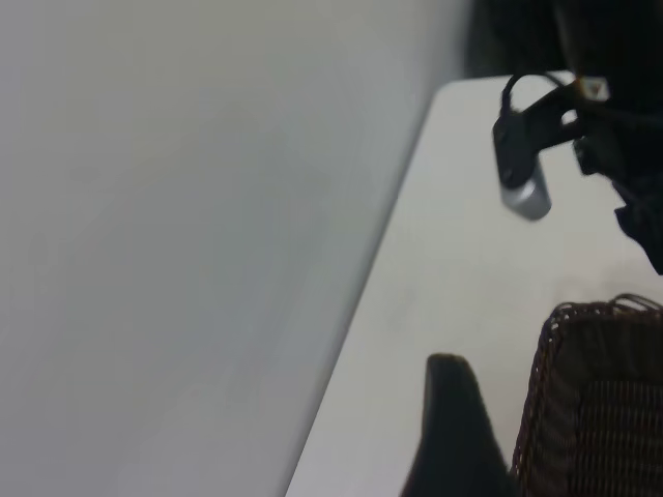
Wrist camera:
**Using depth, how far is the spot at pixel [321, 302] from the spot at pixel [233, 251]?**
17.8 cm.

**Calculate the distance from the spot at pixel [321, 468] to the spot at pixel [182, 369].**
22.3 cm.

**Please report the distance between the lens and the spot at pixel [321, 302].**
79.0 cm.

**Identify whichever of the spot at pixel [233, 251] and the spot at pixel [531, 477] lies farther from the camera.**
The spot at pixel [233, 251].

